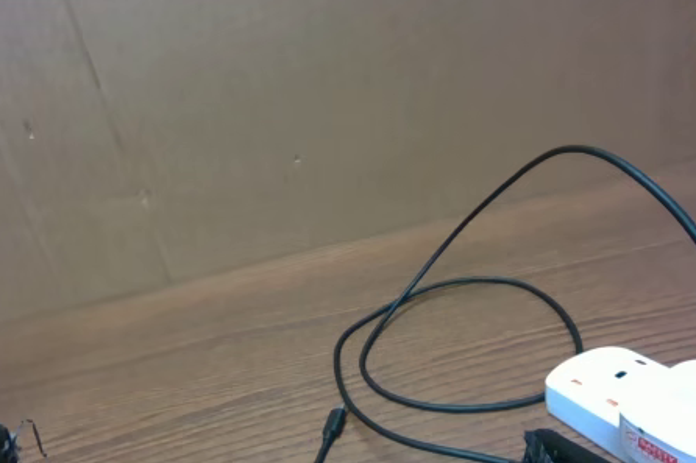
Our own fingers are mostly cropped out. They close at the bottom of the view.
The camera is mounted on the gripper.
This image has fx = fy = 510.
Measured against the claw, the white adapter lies right.
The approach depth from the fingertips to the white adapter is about 4.0in.
